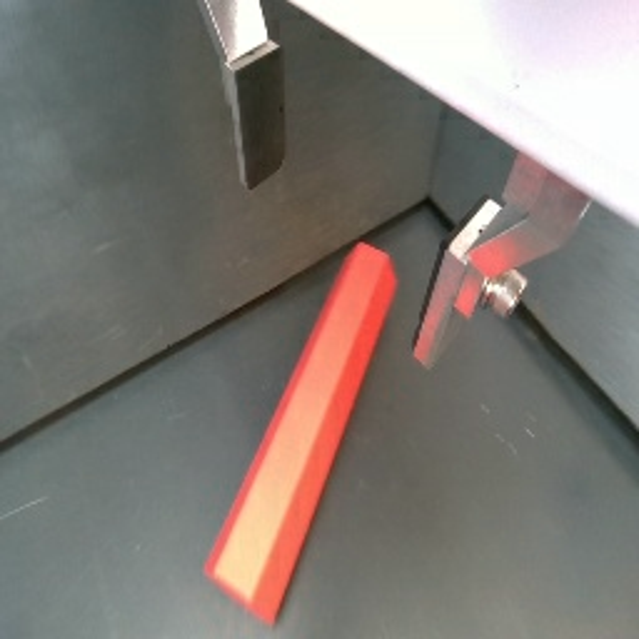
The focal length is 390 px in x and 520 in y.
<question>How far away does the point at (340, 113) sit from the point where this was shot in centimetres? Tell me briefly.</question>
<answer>24.6 centimetres or so.</answer>
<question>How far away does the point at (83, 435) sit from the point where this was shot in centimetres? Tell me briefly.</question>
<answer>20.4 centimetres or so.</answer>
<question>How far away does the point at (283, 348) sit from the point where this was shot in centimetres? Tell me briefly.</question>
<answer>23.1 centimetres or so.</answer>
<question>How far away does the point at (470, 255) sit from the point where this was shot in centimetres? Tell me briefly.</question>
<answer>10.4 centimetres or so.</answer>
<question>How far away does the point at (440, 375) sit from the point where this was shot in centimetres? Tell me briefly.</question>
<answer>22.4 centimetres or so.</answer>
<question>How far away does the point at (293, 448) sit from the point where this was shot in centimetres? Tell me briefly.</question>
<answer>17.2 centimetres or so.</answer>
